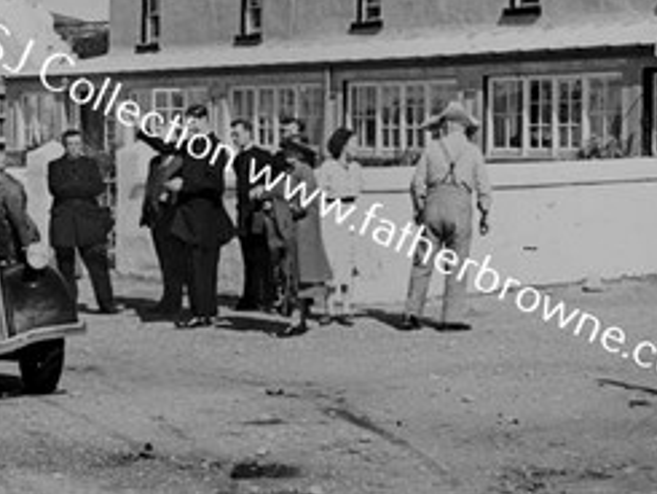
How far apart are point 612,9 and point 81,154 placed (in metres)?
18.4

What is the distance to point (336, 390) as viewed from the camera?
12.2 metres

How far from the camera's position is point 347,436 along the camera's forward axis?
34.2 ft

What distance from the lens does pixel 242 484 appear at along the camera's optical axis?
8899mm

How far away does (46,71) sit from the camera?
4680 cm

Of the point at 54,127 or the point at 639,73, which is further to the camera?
the point at 54,127

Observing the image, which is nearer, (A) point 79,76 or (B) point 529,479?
(B) point 529,479

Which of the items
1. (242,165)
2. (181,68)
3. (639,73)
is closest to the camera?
(242,165)

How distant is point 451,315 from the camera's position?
49.9 ft

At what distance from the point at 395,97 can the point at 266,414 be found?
79.4 ft

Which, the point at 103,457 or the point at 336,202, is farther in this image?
the point at 336,202

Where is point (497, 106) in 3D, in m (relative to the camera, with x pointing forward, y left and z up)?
(32.49, -3.18, 2.66)

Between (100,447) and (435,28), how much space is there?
27.6 metres

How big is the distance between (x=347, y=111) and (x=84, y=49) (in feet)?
134

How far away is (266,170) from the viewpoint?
50.7 feet

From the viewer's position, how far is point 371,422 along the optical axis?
35.8 feet

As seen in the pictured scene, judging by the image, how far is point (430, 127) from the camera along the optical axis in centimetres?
1587

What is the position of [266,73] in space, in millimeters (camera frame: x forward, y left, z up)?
(38204, 1377, 3868)

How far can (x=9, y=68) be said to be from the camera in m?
46.9

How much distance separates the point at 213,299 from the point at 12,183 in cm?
213

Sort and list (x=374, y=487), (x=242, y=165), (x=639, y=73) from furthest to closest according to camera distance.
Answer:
(x=639, y=73) > (x=242, y=165) > (x=374, y=487)

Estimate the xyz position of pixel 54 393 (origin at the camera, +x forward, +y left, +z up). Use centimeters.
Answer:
(1202, 192, -103)

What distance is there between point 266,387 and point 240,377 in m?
0.59
